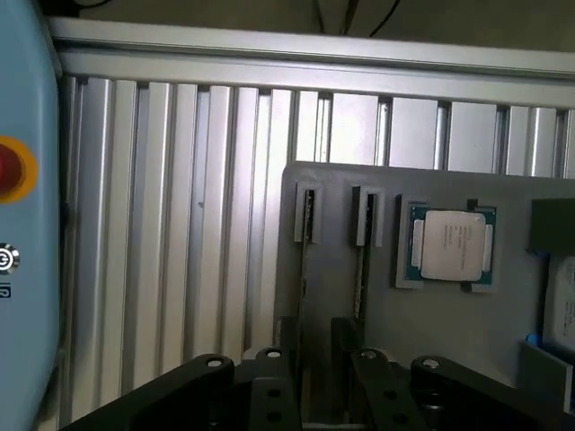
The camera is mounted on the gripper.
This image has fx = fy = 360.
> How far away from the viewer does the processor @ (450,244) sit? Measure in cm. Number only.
21.3
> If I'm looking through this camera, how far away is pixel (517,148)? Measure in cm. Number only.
23.4
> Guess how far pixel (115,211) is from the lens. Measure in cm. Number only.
23.3
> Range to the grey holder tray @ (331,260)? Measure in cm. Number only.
22.6
